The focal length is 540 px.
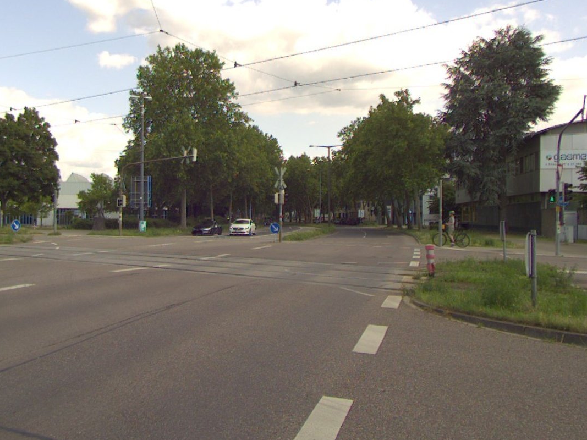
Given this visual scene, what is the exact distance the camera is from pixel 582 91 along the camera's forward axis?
2210 cm

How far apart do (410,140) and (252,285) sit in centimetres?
4091

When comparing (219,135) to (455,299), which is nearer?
(455,299)

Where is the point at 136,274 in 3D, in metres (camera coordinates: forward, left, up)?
(11.68, 3.49, -1.17)

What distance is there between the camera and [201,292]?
30.4ft

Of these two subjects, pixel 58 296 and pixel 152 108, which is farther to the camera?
pixel 152 108

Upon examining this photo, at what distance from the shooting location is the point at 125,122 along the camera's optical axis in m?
55.1

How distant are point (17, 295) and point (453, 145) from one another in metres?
47.9

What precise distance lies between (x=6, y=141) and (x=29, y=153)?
8.64 feet

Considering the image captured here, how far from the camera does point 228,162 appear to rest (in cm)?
5472

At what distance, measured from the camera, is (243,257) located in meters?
17.6

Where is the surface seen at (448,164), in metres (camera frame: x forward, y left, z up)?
(52.25, -13.75, 4.89)

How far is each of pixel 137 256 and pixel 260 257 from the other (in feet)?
13.2

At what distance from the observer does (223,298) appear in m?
8.71

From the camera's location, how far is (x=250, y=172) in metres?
67.6

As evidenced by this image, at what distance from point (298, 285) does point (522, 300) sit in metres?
4.08

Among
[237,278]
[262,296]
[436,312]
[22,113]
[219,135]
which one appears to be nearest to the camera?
[436,312]

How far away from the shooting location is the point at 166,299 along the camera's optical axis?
8.53 m

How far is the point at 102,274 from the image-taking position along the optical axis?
11.4m

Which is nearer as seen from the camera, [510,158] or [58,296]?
[58,296]

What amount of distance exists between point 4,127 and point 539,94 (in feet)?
166

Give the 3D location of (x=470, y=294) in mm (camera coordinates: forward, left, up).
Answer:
(8827, -2629, -1088)

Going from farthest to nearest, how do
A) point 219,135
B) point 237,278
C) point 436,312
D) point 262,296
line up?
point 219,135 > point 237,278 > point 262,296 > point 436,312
